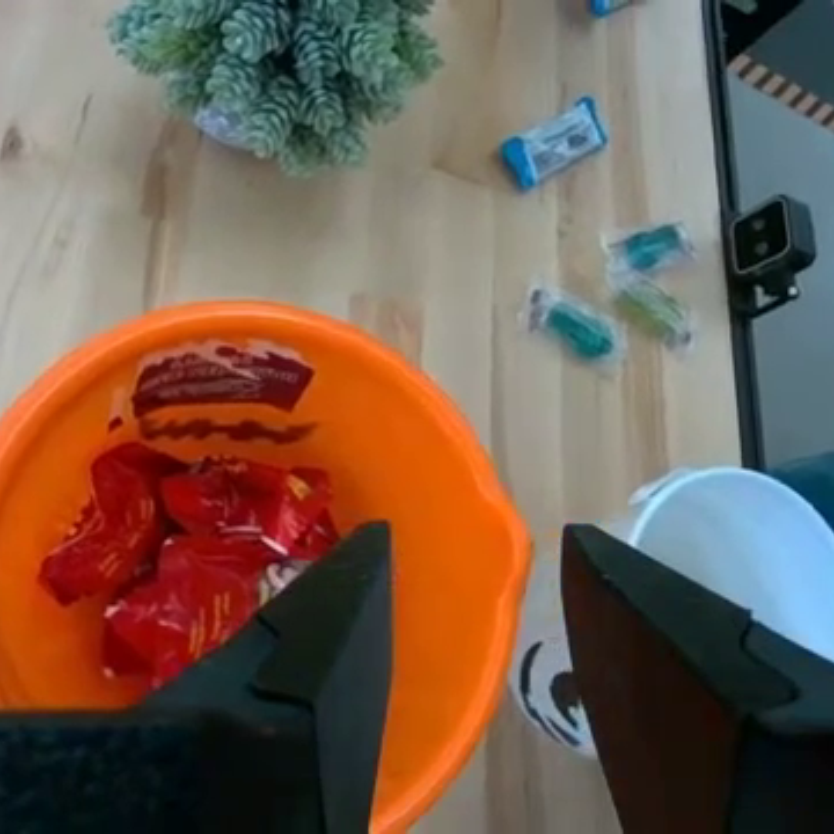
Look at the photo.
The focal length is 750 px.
The off-center distance of the orange bowl at (221, 533) from the gripper centerline is 80 mm to the left.
The fingertips would draw level with the orange bowl at (221, 533) after a forward move of 148 mm.
